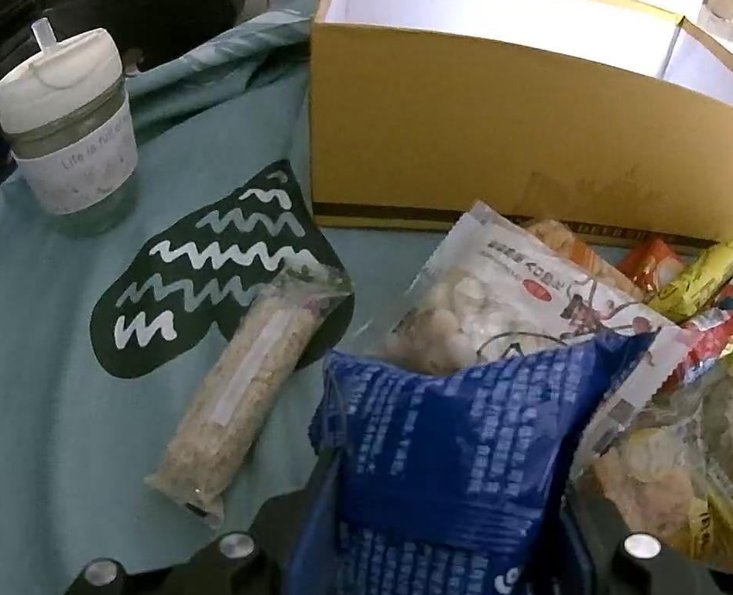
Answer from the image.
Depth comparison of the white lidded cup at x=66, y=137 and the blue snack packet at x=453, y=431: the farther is the white lidded cup.
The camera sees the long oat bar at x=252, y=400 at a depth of 18.7 centimetres.
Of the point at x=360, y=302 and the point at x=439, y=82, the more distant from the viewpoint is the point at x=360, y=302.
